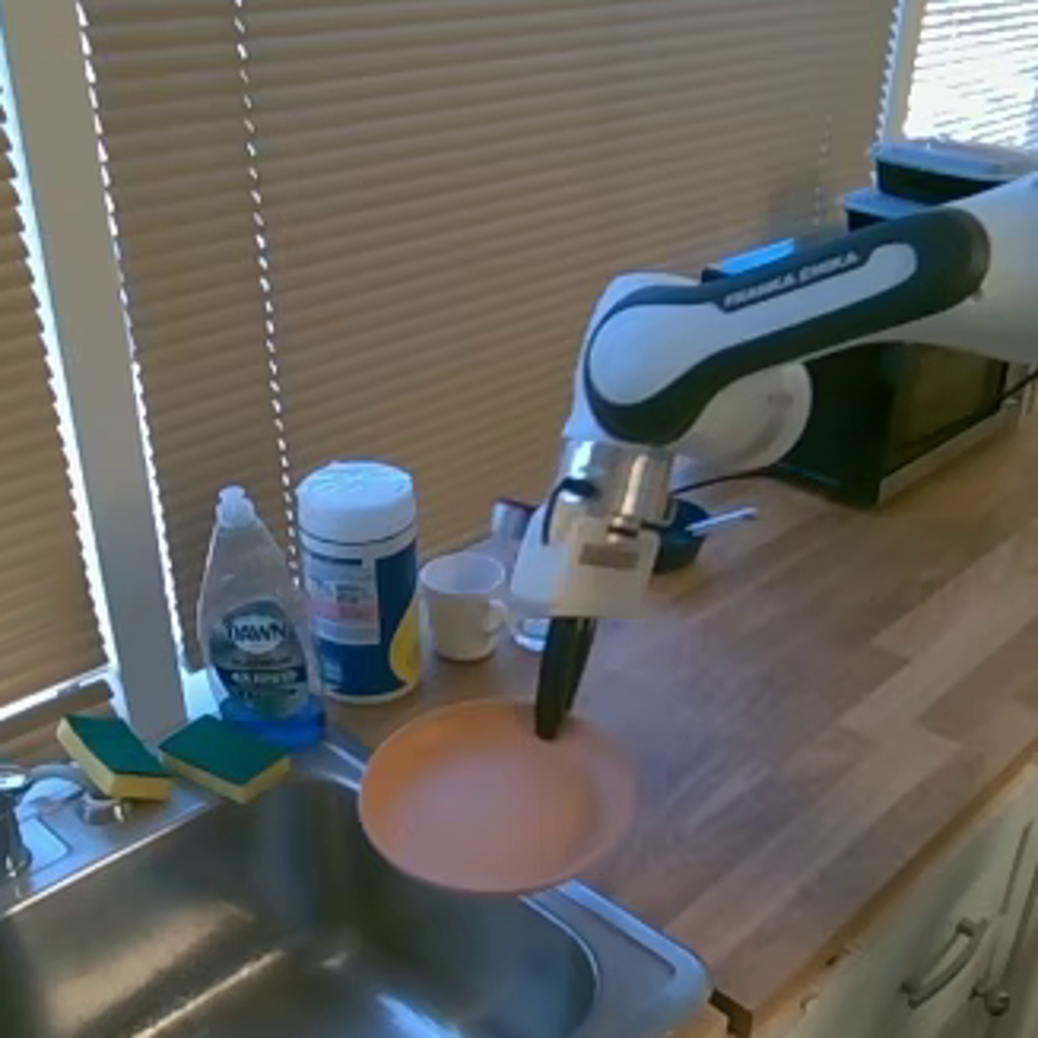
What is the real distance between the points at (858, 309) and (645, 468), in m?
0.23
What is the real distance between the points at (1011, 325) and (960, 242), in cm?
5.7
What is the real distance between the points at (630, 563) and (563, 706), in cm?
12.7
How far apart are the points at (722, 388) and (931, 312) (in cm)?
12.9
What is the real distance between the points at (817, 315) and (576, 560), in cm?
24.3
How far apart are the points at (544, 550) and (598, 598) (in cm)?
9.3
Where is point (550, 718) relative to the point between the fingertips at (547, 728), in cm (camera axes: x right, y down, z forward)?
0.2, -0.8, -1.0
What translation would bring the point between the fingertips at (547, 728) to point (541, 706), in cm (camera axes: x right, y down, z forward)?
-0.5, -1.8, -0.8
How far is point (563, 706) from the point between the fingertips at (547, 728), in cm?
2.7
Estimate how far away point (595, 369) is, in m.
0.82
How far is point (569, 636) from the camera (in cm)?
96.1
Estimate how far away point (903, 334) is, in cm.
74.0
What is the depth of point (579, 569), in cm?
91.3
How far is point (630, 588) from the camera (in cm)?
102.1
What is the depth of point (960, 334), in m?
0.73
